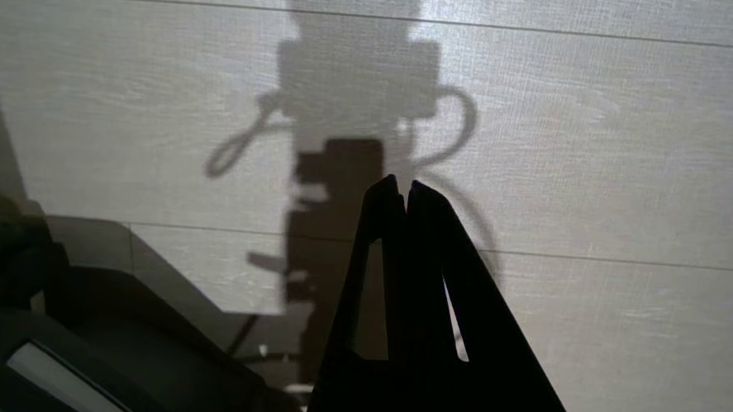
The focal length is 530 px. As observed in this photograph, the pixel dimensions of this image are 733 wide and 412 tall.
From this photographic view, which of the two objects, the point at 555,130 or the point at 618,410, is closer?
the point at 555,130

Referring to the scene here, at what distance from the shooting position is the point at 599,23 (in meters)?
0.43

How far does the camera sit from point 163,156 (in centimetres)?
47.1

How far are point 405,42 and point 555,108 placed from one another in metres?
0.14

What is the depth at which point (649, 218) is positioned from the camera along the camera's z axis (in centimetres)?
48.2

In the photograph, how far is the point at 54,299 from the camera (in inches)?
18.50

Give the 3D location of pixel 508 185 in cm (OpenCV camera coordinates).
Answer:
(12.5, -1.8, 47.4)

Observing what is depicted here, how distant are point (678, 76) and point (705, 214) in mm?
131

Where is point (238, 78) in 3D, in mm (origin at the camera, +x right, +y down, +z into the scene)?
(-108, -107, 447)

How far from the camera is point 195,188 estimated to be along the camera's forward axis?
48.1cm

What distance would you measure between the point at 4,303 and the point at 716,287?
62.4cm

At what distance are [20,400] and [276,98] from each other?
28.3 centimetres

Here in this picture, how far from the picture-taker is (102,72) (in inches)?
17.59

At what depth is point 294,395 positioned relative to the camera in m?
0.56

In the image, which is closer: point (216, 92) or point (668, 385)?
point (216, 92)

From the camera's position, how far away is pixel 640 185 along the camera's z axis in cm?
47.2

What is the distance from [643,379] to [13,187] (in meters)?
0.64

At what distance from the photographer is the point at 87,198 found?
19.14 inches

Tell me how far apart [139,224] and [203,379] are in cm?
15.6

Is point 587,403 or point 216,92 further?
point 587,403

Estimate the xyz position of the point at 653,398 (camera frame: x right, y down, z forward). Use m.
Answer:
(0.299, 0.201, 0.551)
